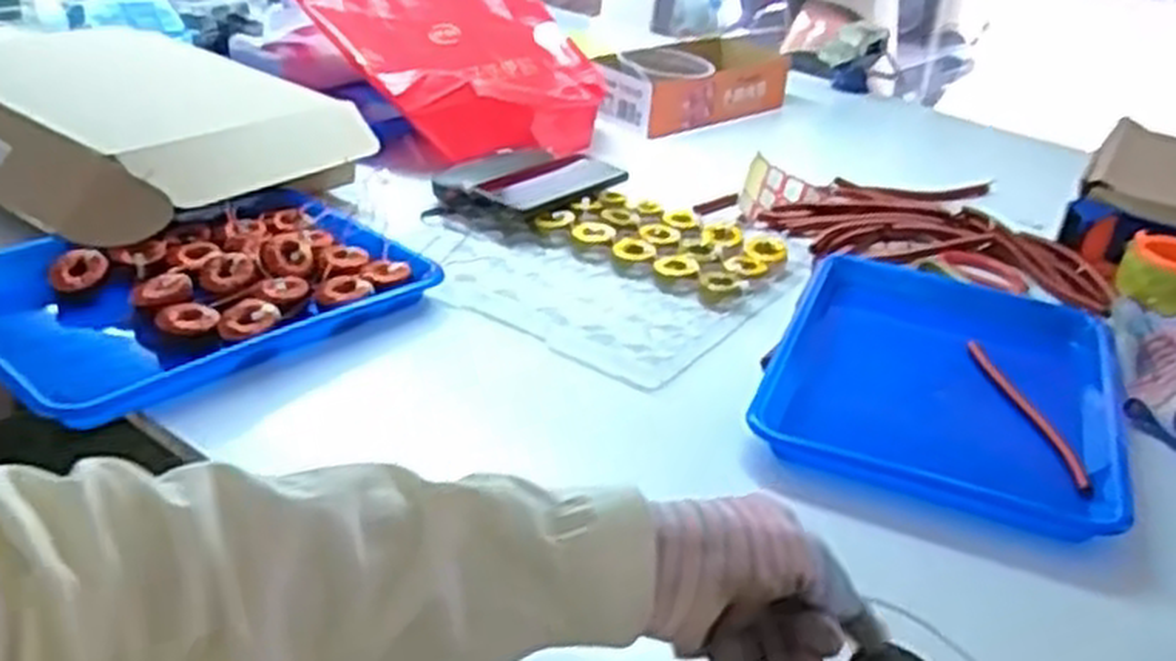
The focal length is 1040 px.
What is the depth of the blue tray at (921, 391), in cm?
79.9
